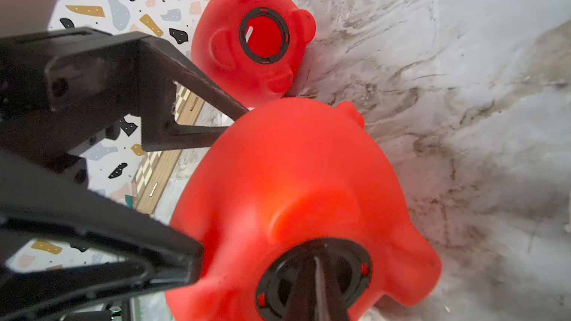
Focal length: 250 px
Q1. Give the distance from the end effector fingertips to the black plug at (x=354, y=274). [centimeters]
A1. 1.4 centimeters

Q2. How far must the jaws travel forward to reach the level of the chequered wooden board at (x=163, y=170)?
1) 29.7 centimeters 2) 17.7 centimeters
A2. 1

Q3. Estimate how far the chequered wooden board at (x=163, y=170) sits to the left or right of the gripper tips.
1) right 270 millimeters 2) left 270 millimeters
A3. 2

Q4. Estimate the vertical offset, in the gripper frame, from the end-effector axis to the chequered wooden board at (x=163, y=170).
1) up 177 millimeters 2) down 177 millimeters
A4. 2

